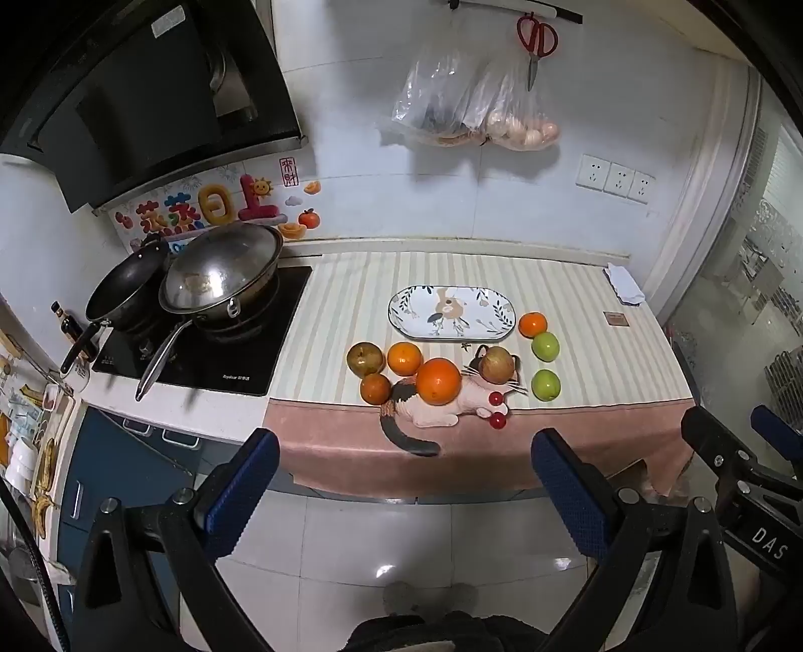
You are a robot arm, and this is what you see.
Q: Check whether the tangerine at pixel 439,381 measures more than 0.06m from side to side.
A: Yes.
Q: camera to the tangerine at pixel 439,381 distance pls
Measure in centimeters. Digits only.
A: 50.7
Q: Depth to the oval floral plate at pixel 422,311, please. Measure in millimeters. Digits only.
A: 685
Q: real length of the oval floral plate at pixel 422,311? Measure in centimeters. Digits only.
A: 28.2
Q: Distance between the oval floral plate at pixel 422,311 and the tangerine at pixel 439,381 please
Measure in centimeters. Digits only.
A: 22.3
